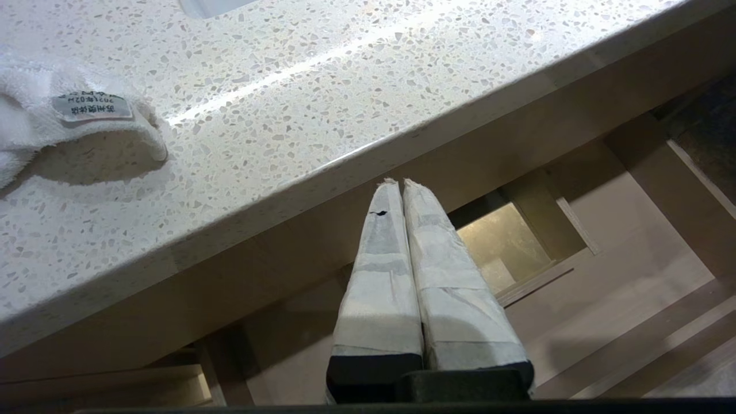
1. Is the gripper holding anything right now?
No, its two fingers are together with nothing visible between them.
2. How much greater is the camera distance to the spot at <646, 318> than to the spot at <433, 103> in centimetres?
51.9
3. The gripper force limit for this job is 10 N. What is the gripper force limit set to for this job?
The gripper force limit is 10 N.
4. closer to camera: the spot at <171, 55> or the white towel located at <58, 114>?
white towel located at <58, 114>
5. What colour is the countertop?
It is off-white with small grey and tan speckles.
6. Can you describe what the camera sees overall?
The view looks down past the edge of a speckled counter, with a piece of white fabric with a printed label at the left. Below the counter is a brownish area of flat panels with a rectangular opening in it. Two gripper fingers wrapped in pale, worn tape reach up from the bottom of the picture.
